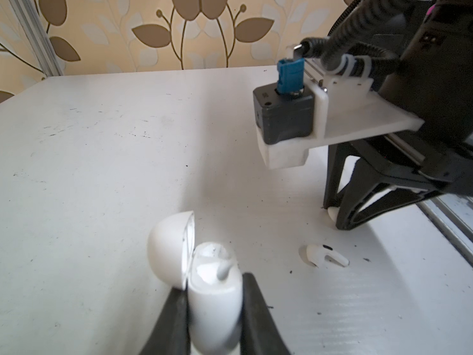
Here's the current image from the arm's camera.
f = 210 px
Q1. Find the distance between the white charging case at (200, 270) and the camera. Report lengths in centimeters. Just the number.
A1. 7.8

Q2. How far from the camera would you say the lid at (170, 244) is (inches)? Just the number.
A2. 3.2

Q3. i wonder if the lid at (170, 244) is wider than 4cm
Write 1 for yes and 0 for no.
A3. 0

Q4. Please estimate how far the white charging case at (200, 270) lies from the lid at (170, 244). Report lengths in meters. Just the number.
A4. 0.014

